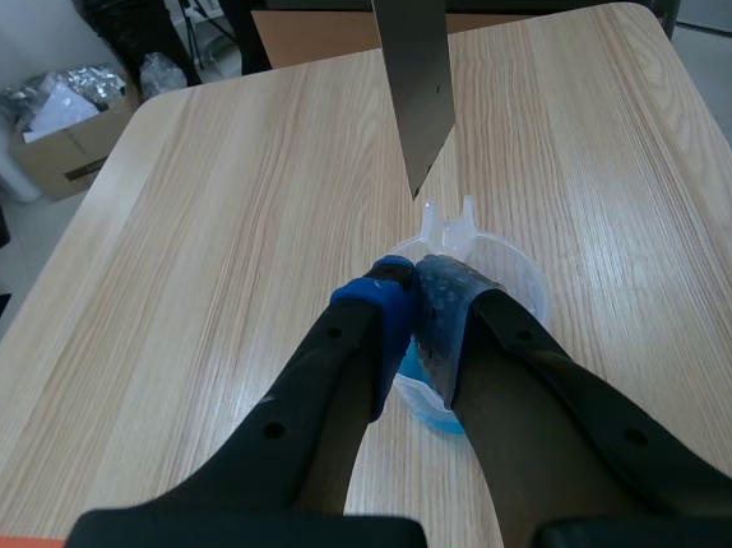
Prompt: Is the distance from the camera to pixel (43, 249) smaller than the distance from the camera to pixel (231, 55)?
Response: Yes.

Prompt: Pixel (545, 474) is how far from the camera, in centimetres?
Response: 7.7 cm.

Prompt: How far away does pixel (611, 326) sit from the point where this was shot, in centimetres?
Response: 30.6 cm.

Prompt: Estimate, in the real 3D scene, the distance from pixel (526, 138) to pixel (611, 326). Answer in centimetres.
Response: 19.8 cm.

